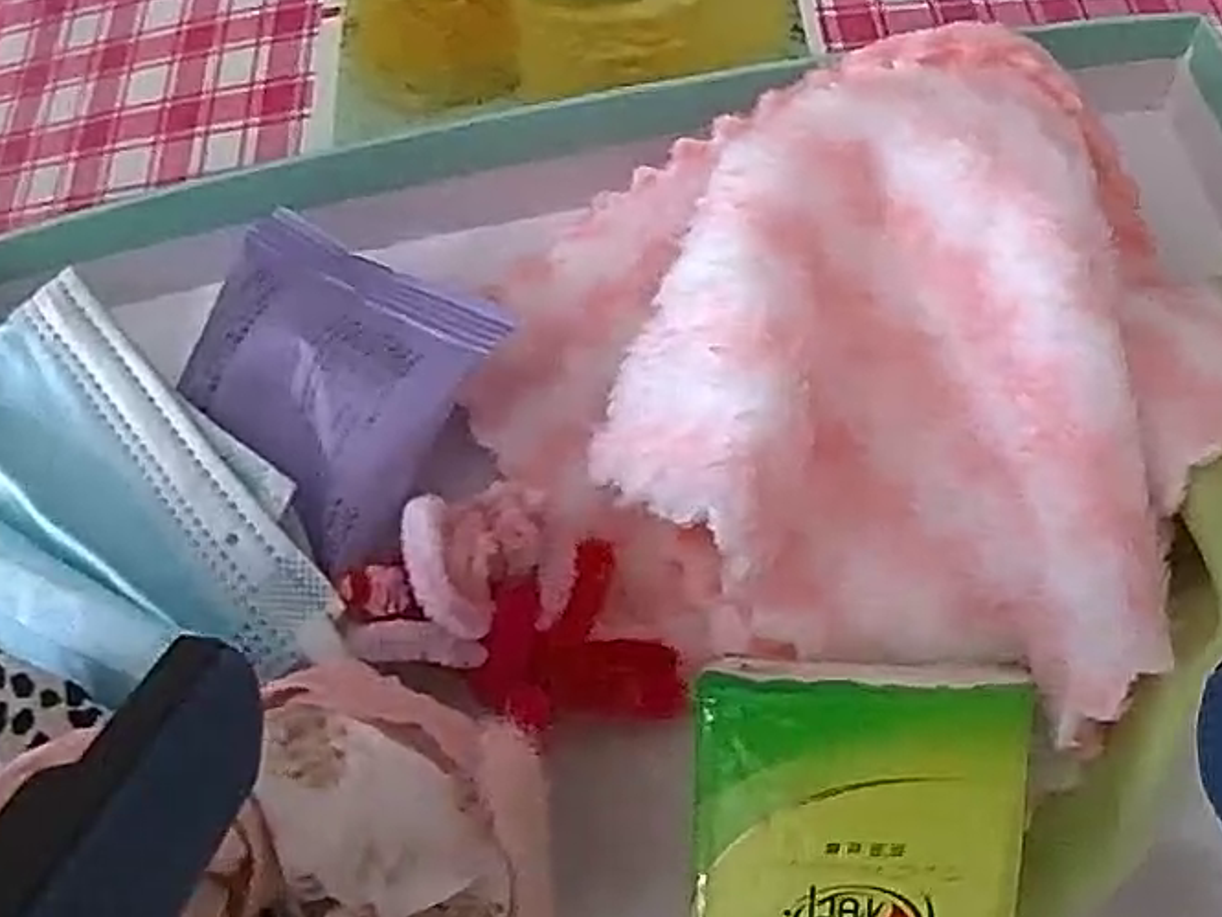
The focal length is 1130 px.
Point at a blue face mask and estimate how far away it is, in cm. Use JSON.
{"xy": [59, 475], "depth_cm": 17.3}
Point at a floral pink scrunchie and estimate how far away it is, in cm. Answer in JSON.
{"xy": [390, 860], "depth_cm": 14.0}
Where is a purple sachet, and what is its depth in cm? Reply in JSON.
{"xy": [335, 364], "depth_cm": 18.9}
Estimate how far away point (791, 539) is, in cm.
16.0
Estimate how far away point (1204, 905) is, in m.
0.166
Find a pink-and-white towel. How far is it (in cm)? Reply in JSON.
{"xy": [886, 328], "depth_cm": 17.0}
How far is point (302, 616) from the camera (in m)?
0.171
